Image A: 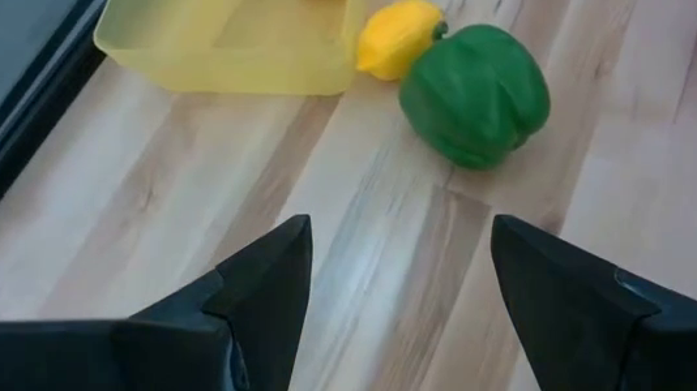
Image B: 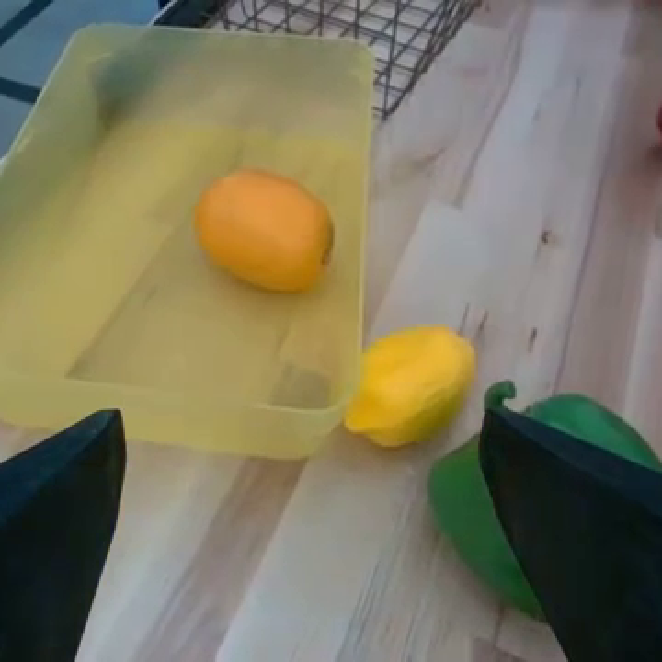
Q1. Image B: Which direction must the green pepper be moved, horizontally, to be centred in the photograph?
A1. left

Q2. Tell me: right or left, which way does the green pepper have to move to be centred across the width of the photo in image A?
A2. left

